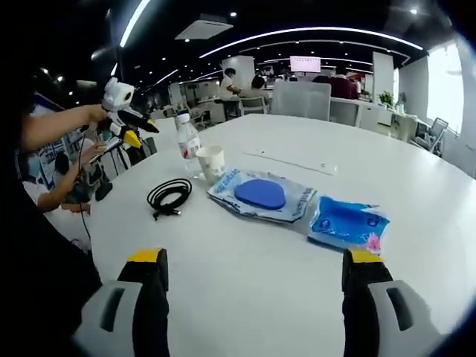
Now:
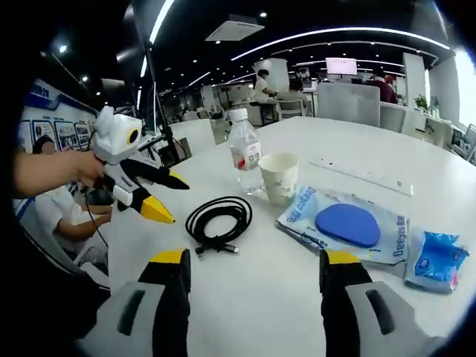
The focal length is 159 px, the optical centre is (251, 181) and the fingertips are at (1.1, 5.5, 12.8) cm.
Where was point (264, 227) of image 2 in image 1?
[199, 197]
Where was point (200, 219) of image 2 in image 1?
[158, 196]
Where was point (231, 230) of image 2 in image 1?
[176, 200]
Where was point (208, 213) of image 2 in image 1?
[164, 191]
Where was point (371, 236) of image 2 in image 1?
[276, 201]
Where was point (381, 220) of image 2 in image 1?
[290, 190]
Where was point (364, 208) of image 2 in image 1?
[276, 182]
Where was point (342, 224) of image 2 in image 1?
[254, 193]
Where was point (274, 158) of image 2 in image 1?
[207, 148]
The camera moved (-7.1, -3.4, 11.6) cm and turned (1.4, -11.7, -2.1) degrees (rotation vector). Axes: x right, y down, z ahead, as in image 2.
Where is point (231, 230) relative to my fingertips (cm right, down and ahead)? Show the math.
Match in image 1: (176, 200)
Lens distortion: small
Corrected for the turn = (176, 200) rotated by (-1.4, 11.7, 2.1) degrees = (212, 200)
Parallax in y = 200 - 230 = -30 px
Pixels from centre = 200 - 181 = 19 px
Depth = (focal length * move down - pixels from centre * move ahead) / parallax = (159 * (-3.4) - 19 * 11.6) / (-30) = (-540.6 - 220.4) / (-30) = -761 / (-30) = 25.4 cm
Right of the camera ~ -3.3 cm
Down from the camera ~ 8.2 cm
From the fingertips = (right, down, depth) - fingertips = (-3.3, 8.2, 25.4) - (1.1, 5.5, 12.8) = (-4.4, 2.7, 12.6) cm
Is that point where the fingertips would close? no
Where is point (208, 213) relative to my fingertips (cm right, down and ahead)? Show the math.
Match in image 1: (164, 191)
Lens distortion: large, but it mostly cancels out here
Corrected for the turn = (164, 191) rotated by (-1.4, 11.7, 2.1) degrees = (202, 192)
Parallax in y = 192 - 213 = -21 px
Pixels from centre = 192 - 181 = 11 px
Depth = (focal length * move down - pixels from centre * move ahead) / parallax = (159 * (-3.4) - 11 * 11.6) / (-21) = (-540.6 - 127.6) / (-21) = -668.2 / (-21) = 31.8 cm
Right of the camera ~ -8.9 cm
Down from the camera ~ 6.5 cm
From the fingertips = (right, down, depth) - fingertips = (-8.9, 6.5, 31.8) - (1.1, 5.5, 12.8) = (-10.0, 1.0, 19.0) cm
Is that point where the fingertips would close? no
